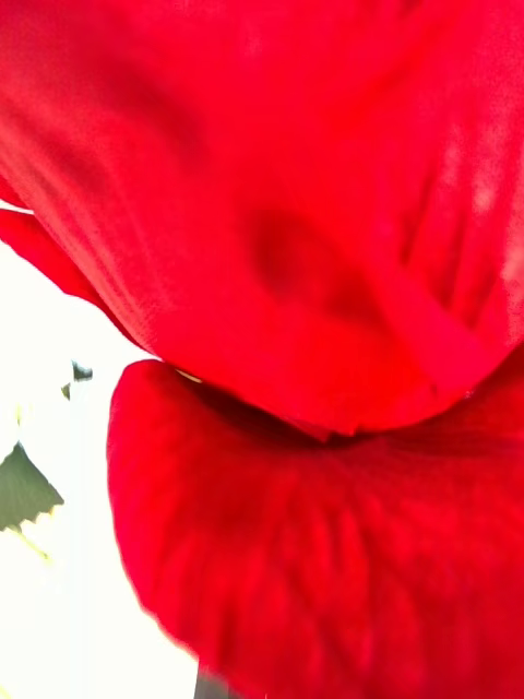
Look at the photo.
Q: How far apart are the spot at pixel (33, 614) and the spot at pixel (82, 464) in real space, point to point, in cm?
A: The distance is about 13 cm.
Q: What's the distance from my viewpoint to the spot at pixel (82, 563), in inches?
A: I'd estimate 12 in.
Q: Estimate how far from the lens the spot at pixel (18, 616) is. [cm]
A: 31 cm.
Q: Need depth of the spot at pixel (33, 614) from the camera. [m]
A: 0.31 m, roughly.
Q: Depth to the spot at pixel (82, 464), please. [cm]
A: Roughly 29 cm.
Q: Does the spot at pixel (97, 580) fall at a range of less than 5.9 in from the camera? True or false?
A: False
